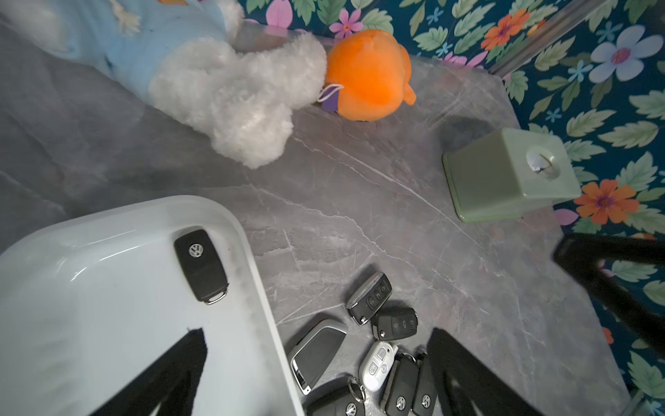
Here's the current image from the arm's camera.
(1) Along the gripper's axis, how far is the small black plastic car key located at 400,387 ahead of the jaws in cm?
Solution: 9.4 centimeters
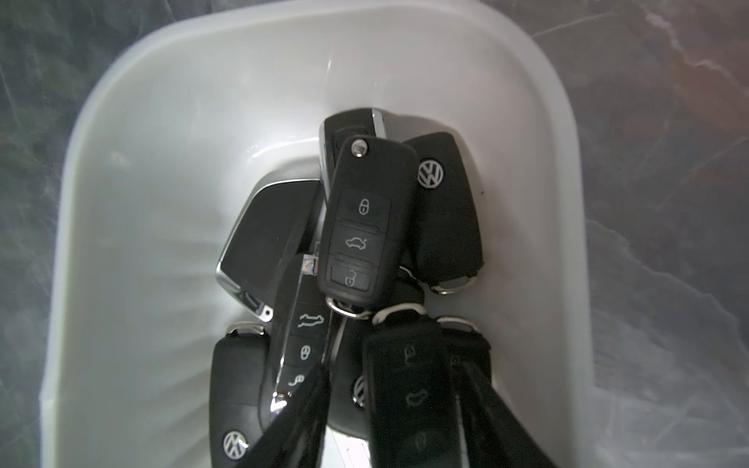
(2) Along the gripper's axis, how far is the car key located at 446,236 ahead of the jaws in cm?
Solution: 3.6 centimeters
